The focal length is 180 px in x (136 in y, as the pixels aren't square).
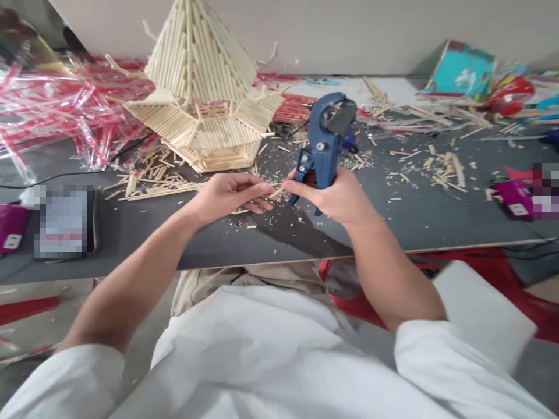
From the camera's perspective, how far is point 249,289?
32.9 centimetres

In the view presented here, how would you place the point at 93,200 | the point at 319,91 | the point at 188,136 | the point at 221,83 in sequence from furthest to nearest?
the point at 319,91 > the point at 93,200 > the point at 188,136 > the point at 221,83

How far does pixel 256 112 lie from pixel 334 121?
15.4 cm

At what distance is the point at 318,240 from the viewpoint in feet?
1.102

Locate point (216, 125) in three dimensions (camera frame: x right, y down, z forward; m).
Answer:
(-0.092, -0.163, 0.256)

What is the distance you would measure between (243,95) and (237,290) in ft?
1.285

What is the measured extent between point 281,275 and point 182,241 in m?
0.226

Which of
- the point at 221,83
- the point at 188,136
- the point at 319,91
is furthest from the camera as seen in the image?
the point at 319,91

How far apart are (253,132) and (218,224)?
20.1cm

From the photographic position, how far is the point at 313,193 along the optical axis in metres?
0.246

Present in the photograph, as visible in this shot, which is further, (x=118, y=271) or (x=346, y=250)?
(x=346, y=250)

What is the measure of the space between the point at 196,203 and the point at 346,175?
0.639ft

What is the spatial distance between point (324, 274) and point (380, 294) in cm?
61.6

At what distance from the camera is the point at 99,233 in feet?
0.842

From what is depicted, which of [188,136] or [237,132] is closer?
[188,136]

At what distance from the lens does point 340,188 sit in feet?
0.784

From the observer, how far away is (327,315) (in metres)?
0.343

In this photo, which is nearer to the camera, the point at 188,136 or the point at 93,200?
the point at 188,136

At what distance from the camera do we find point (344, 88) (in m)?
0.509

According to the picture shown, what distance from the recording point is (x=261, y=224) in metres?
0.325

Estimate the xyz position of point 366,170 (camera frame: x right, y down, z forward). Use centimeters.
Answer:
(17.9, -11.0, 42.1)

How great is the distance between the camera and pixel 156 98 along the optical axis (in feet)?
0.825

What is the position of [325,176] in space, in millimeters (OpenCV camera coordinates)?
(54, -54, 236)
